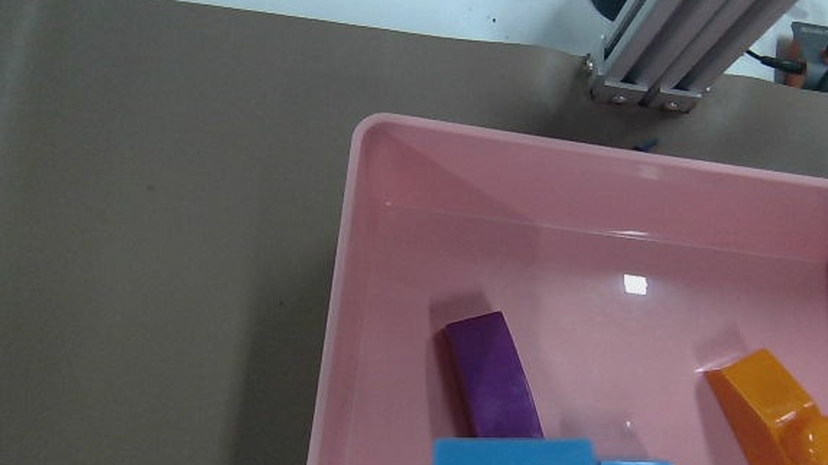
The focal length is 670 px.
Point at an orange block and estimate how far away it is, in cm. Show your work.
Position in the image: (788, 441)
Opposite edges: (738, 438), (813, 401)
Size in pixels = √((813 − 738)² + (438 − 401)²) = 84 px
Real size ≈ 4.5 cm
Distance from the camera = focal length × real size ÷ size in pixels = 670 × 4.5 ÷ 84 = 35.9 cm
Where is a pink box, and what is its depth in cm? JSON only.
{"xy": [637, 270], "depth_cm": 39.7}
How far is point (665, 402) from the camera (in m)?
0.381
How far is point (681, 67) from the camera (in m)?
0.375
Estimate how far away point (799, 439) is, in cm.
33.0
